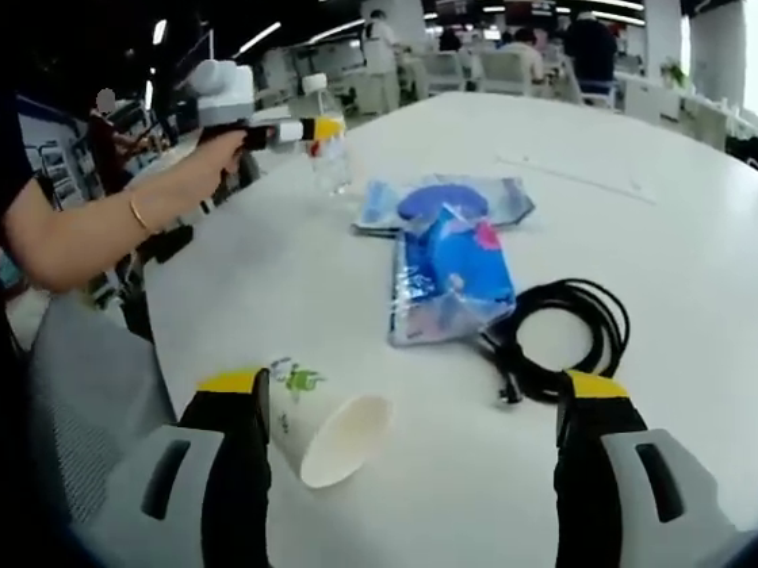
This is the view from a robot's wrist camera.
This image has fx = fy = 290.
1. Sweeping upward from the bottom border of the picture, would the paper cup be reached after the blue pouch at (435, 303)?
no
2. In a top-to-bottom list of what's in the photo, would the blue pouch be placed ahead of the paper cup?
yes
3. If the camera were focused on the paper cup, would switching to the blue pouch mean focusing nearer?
no
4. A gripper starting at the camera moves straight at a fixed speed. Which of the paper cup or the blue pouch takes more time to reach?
the blue pouch
